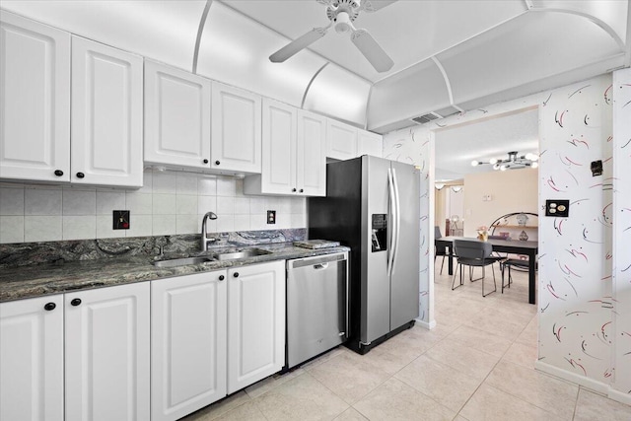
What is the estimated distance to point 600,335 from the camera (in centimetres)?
188

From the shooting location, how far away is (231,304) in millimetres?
1681

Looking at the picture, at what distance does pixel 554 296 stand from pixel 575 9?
6.50 ft

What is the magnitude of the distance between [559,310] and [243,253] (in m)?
2.54

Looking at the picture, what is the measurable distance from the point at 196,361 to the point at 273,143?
163 centimetres

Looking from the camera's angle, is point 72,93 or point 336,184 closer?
point 72,93

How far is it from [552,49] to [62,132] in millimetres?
3086

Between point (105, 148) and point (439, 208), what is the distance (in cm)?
987

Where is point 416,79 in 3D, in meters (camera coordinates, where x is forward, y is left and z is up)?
(2.57, -0.98, 1.27)

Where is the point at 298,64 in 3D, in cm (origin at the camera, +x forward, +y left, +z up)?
(232, 15, 127)

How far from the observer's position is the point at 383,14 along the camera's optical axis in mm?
1863

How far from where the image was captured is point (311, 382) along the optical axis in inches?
76.8

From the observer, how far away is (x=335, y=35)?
6.94 ft

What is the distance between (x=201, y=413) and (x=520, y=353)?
8.58 feet

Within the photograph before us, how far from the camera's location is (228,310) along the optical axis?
5.47ft

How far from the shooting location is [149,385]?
140 centimetres

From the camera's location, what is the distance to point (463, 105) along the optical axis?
8.20ft

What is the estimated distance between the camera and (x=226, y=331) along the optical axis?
1661 millimetres

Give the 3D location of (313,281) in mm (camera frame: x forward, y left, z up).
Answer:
(2145, 20, -572)

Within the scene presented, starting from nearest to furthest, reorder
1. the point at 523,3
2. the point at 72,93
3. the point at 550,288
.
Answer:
the point at 72,93
the point at 523,3
the point at 550,288

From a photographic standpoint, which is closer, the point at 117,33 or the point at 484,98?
the point at 117,33

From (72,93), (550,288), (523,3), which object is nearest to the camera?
(72,93)

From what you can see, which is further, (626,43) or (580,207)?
(580,207)
